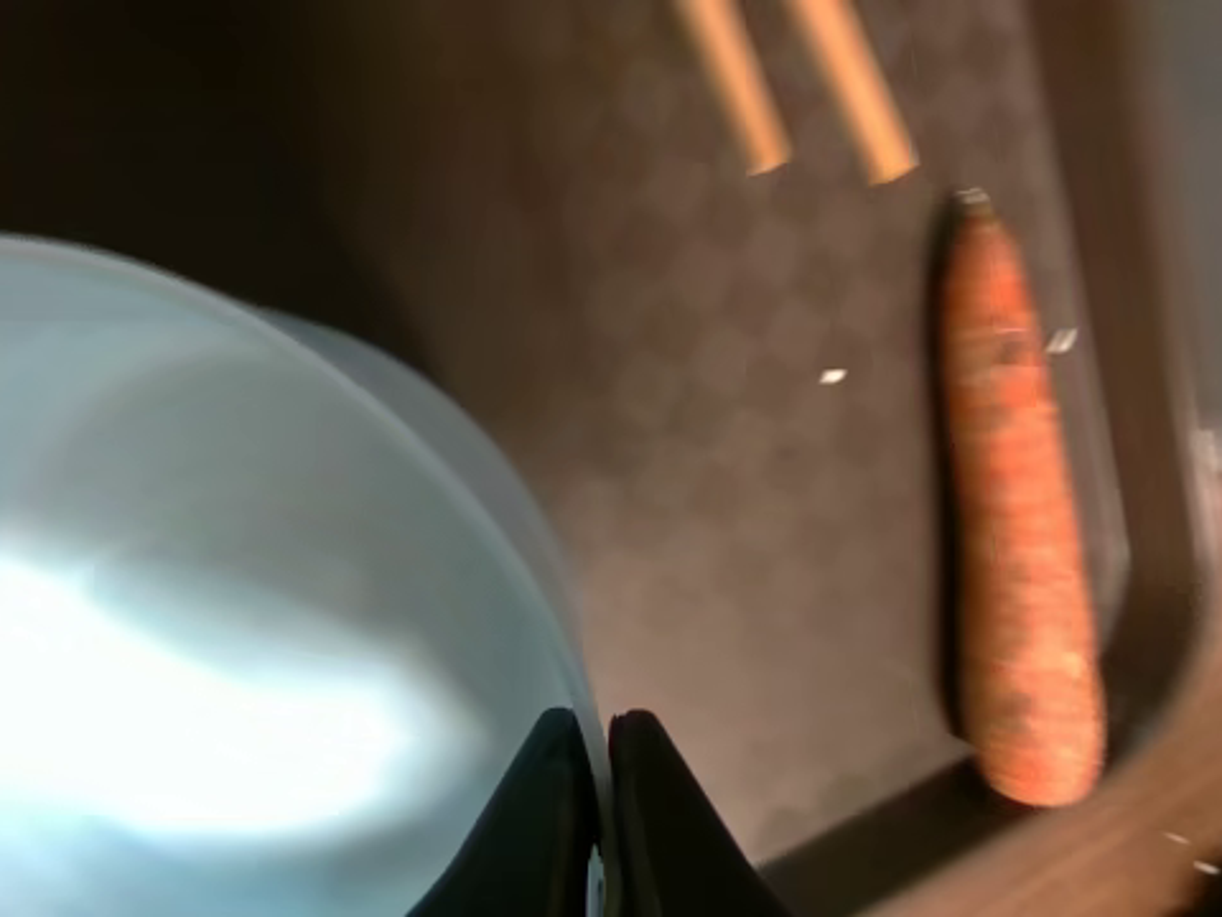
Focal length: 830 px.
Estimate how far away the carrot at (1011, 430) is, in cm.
17.8
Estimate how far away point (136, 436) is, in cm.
12.3
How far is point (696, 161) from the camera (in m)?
0.16
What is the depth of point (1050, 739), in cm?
17.3
